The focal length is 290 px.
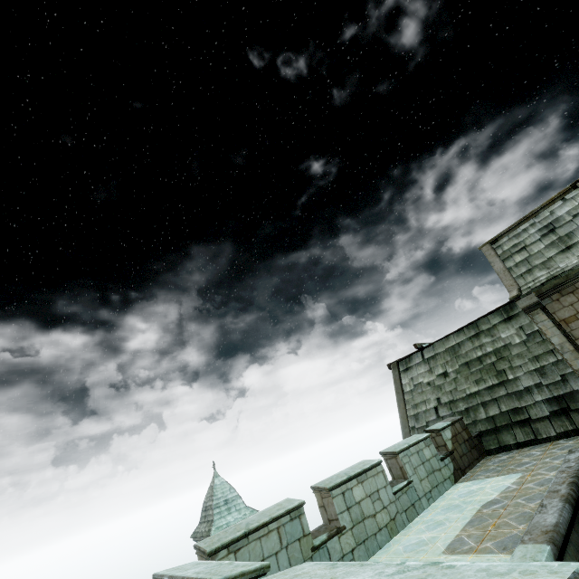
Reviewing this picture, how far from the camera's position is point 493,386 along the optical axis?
43.8 ft

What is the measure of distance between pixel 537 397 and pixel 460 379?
3.37m

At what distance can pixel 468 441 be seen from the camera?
12.1 m

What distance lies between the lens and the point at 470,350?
15211mm

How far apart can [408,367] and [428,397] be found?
8.12ft

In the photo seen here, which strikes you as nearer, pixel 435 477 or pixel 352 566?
pixel 352 566

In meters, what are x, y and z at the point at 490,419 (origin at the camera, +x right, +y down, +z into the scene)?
(8.88, 5.73, 12.77)

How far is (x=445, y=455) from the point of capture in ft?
35.0

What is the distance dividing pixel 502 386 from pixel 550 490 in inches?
293

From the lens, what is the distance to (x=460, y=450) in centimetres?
1135

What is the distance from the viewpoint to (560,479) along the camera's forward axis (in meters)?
6.99

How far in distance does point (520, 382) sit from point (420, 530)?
8.69 m

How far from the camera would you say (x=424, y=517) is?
816cm

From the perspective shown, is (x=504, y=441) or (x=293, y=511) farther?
(x=504, y=441)

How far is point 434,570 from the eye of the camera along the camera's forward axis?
6.05 ft

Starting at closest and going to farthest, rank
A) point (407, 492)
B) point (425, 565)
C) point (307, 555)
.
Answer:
1. point (425, 565)
2. point (307, 555)
3. point (407, 492)

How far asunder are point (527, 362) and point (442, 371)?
406cm

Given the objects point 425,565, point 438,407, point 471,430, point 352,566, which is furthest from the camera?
point 438,407

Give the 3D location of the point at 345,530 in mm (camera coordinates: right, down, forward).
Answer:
(1333, 5774, 6934)

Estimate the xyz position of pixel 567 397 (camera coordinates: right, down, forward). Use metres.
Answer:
(10.53, 4.09, 10.95)

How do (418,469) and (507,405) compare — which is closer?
(418,469)

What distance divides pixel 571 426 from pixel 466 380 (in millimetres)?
4349

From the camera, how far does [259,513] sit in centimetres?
657
